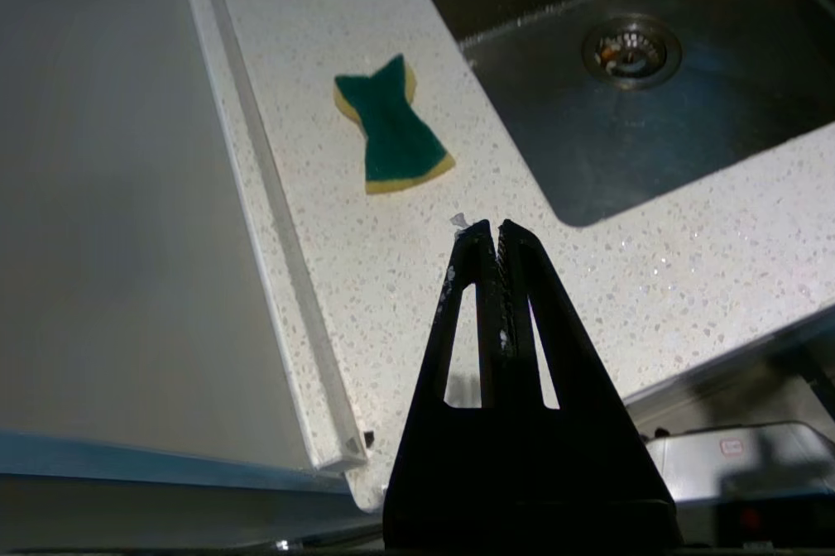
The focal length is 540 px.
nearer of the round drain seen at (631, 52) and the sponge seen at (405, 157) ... sponge
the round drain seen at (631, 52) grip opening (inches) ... 4.6
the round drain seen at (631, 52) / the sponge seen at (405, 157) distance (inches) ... 17.2
